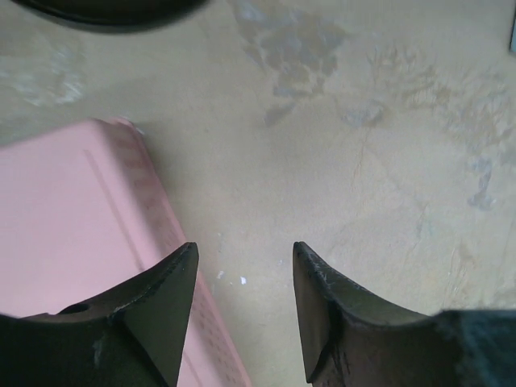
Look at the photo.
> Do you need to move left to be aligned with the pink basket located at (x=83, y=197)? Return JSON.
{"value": true}
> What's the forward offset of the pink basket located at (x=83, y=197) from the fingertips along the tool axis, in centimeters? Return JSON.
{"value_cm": 4}
